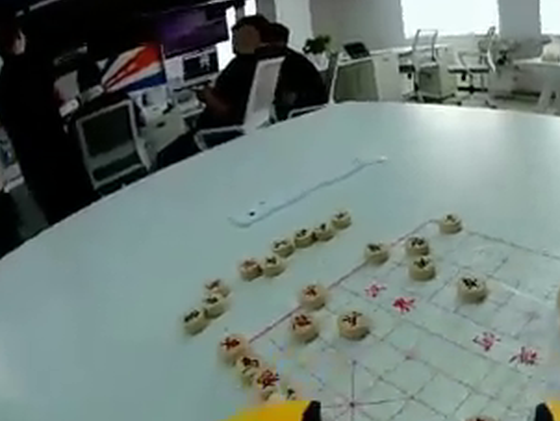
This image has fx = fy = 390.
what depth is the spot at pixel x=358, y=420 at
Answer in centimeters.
~23.5 cm.
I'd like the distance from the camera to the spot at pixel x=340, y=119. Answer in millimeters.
~1073 mm.
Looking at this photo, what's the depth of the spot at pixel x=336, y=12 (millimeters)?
~5854 mm.
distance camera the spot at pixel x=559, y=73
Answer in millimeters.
~1730 mm.
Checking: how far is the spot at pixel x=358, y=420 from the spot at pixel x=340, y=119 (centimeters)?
~93.5 cm.
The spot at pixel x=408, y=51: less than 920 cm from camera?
Yes.
